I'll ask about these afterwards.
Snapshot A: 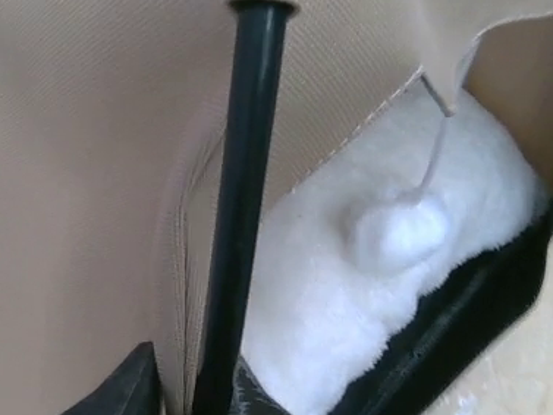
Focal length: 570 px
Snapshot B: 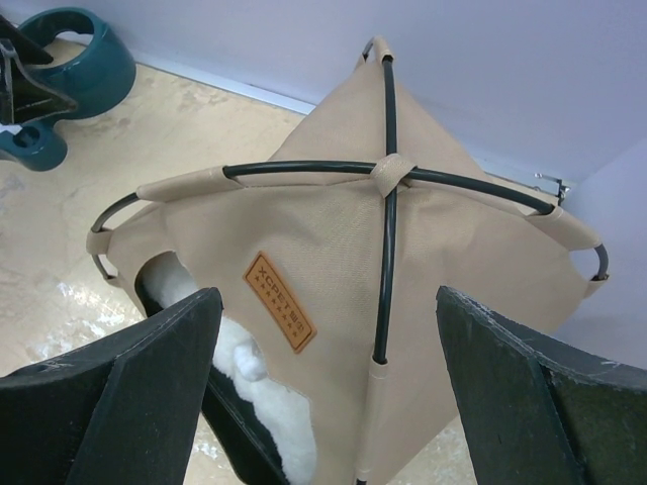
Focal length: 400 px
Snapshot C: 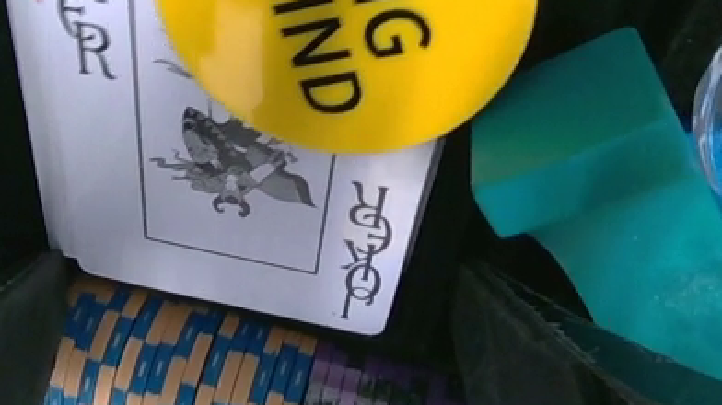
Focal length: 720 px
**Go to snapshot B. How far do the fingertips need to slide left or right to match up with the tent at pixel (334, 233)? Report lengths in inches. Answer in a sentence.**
I'd say 0.1 inches to the right.

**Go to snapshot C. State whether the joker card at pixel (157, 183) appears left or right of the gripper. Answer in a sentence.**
For the joker card at pixel (157, 183), it's left.

